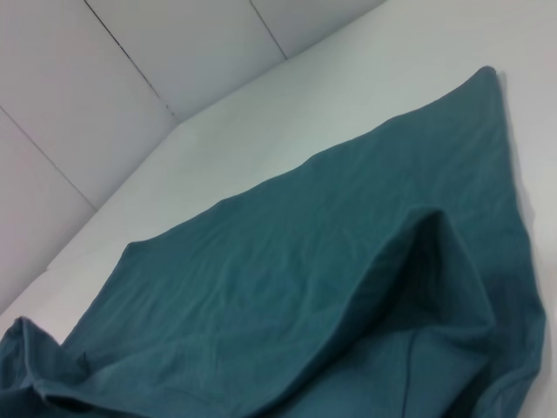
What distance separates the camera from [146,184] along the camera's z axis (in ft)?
3.60

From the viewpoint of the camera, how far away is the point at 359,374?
297 millimetres

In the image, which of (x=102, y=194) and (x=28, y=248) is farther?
(x=102, y=194)

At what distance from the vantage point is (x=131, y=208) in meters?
1.00

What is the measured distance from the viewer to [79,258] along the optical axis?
943 millimetres

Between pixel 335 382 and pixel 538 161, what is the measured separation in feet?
0.68

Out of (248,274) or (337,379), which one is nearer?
(337,379)

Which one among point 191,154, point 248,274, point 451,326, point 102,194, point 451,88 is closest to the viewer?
point 451,326

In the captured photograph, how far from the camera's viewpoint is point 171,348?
1.480 feet

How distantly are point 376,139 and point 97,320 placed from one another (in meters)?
0.37

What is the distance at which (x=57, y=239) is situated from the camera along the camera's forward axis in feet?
3.70

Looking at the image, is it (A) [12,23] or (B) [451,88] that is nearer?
(B) [451,88]

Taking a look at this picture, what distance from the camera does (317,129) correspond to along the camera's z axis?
707mm

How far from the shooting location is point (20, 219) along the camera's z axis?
3.526 feet

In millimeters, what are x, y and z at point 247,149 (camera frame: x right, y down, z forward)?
(-57, -99, 838)

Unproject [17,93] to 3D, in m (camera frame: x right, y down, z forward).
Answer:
(-0.566, -0.251, 1.136)

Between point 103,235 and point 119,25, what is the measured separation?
0.63 metres

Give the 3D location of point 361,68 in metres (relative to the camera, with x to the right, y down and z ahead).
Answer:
(0.120, -0.219, 0.812)

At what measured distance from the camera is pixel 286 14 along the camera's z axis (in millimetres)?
1169

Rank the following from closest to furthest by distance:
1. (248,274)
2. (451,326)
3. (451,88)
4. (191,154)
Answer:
1. (451,326)
2. (248,274)
3. (451,88)
4. (191,154)

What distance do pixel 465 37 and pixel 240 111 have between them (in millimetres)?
559

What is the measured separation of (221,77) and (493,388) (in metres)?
1.18

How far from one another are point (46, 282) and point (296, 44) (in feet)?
2.38
